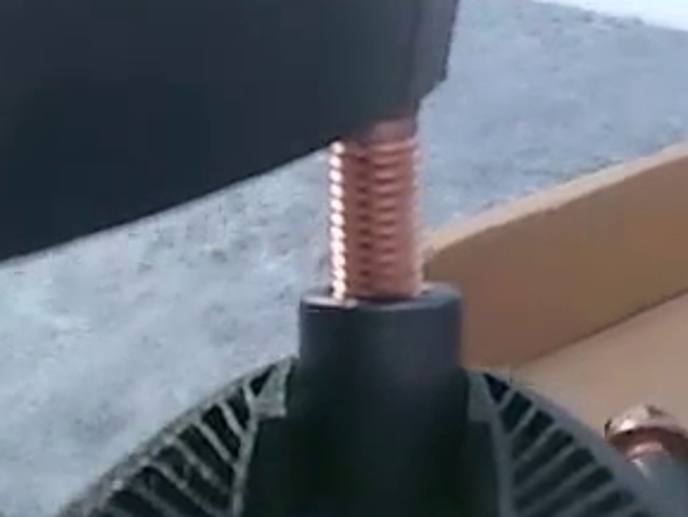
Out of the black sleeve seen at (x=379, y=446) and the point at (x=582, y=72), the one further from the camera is the point at (x=582, y=72).
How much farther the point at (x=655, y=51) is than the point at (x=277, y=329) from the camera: 15.2 centimetres.
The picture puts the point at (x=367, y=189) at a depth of 11.6 centimetres.
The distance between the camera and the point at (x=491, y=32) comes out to 47.5 centimetres.
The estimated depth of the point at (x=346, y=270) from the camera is 12.0 centimetres.
